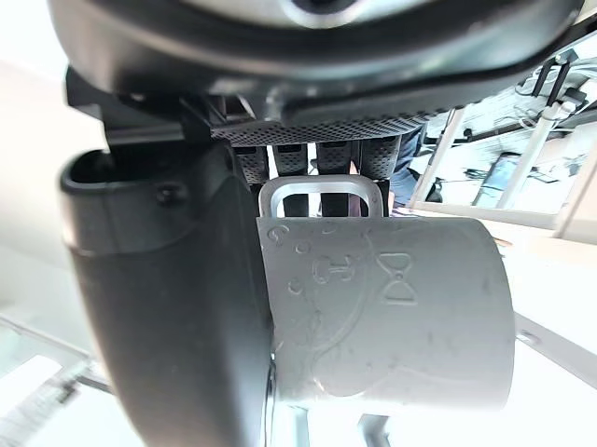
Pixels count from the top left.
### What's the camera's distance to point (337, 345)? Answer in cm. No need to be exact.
About 8 cm.

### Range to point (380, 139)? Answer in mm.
About 105 mm.

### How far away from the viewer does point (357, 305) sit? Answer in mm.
About 78 mm.

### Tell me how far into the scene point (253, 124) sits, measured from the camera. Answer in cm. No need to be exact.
About 8 cm.

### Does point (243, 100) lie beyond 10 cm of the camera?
No.

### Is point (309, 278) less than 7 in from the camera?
Yes.

